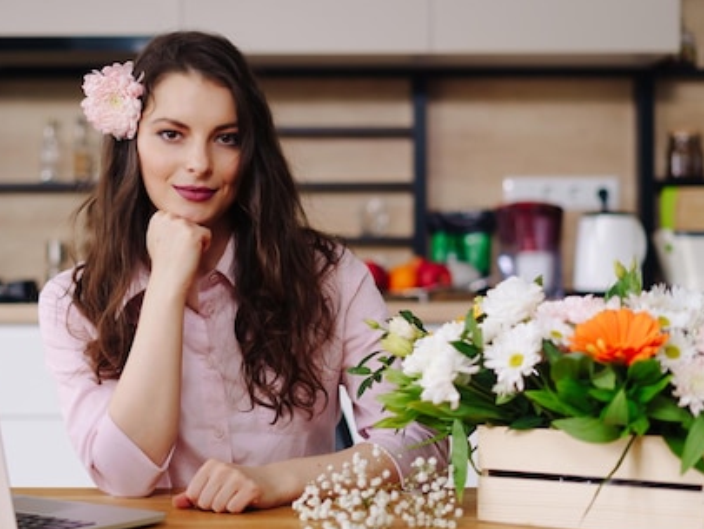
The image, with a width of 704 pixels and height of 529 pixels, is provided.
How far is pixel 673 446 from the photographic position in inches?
45.9

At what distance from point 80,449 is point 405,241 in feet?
7.30

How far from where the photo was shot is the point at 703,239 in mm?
3497

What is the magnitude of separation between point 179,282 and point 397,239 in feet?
7.10

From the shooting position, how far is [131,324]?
1.78 meters

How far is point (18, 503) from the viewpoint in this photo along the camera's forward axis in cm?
133

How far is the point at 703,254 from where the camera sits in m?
3.49

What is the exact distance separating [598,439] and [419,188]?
2.63 meters

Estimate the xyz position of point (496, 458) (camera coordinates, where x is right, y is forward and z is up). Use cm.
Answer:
(14, 126, -18)

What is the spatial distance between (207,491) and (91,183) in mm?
2512

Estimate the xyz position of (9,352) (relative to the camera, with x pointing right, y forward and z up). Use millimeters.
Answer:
(-819, 3109, -210)

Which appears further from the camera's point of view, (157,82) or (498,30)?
(498,30)

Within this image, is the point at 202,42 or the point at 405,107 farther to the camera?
the point at 405,107

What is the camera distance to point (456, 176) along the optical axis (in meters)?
3.85

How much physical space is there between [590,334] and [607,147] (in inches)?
109

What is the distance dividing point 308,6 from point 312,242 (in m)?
1.65

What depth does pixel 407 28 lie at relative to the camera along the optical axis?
345cm

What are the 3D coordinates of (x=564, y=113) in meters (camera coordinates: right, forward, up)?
(0.61, 3.84, 0.44)

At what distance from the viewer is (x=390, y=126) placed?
3.82m

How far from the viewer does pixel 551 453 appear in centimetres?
124
